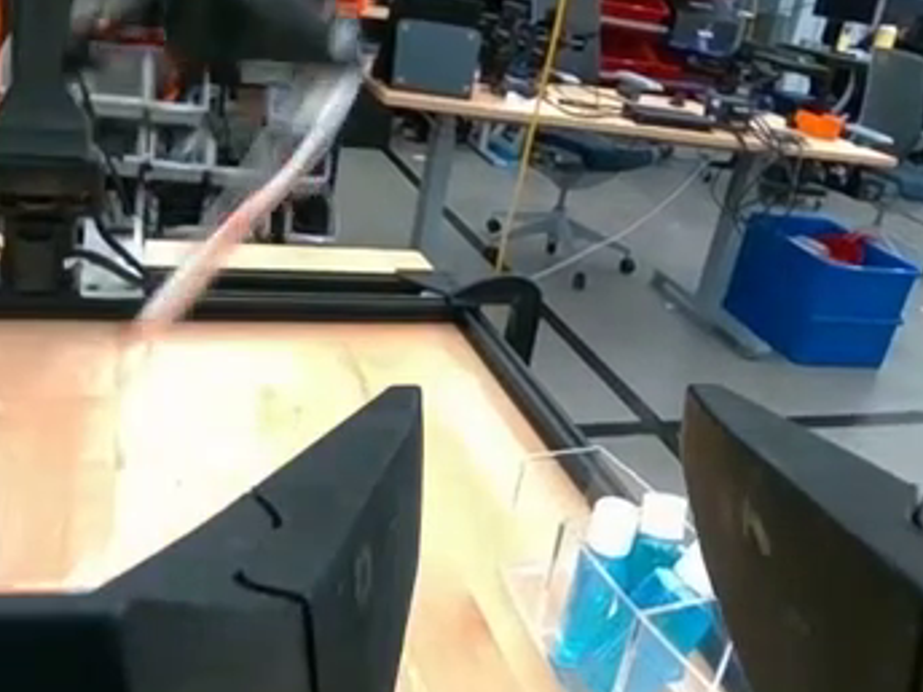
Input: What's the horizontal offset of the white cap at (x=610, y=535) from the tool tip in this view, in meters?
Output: Right: 0.058 m
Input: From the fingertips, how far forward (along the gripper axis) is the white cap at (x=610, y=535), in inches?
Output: 10.0 in
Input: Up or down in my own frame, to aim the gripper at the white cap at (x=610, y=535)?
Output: Down
